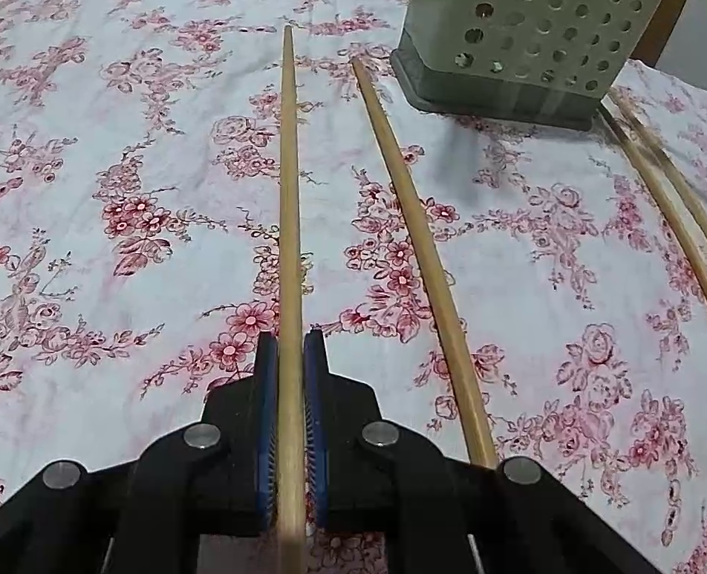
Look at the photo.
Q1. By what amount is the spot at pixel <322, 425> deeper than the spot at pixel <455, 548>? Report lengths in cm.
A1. Around 2.7 centimetres deeper.

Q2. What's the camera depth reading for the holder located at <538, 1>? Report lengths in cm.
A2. Roughly 17.1 centimetres.

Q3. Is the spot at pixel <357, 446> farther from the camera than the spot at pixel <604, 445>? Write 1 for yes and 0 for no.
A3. 0

